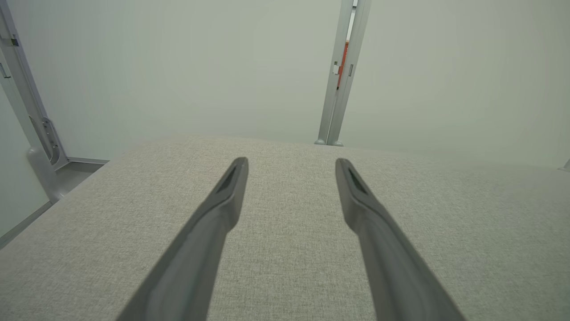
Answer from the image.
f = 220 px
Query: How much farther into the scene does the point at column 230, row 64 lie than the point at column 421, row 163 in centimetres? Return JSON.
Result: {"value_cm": 24.0}
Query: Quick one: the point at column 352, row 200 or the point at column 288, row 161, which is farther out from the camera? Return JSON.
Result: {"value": "point at column 288, row 161"}
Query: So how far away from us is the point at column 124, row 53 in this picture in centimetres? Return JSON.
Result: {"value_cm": 66.1}
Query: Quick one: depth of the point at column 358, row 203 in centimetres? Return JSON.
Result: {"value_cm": 8.0}
